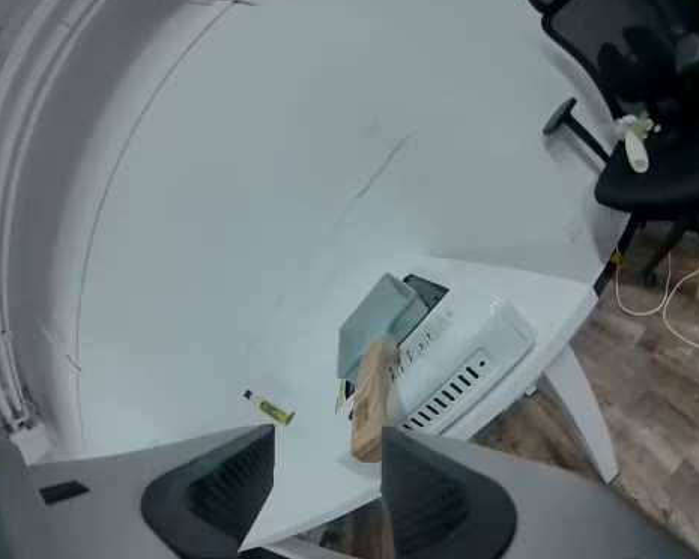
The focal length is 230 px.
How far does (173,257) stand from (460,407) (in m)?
1.107

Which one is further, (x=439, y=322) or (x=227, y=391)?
(x=227, y=391)

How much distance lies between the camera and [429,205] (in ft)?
2.690

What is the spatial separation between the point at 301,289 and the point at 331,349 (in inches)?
10.63

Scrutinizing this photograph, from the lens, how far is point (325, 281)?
33.42 inches

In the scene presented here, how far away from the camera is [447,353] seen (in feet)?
0.700

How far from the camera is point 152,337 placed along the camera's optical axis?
0.878 m

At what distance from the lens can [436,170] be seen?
80.7 cm

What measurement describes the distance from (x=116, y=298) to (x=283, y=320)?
962 mm

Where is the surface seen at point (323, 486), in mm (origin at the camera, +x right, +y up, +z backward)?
(-38, -375, -311)

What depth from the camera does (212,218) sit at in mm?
818

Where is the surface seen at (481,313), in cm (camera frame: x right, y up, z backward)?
(13.3, -3.0, -21.3)

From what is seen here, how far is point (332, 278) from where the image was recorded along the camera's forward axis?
2.779ft

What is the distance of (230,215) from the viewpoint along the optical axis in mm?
818

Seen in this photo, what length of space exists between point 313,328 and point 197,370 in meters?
0.639

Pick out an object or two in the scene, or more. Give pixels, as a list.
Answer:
- handle [369, 383]

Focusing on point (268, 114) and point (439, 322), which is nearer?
point (439, 322)
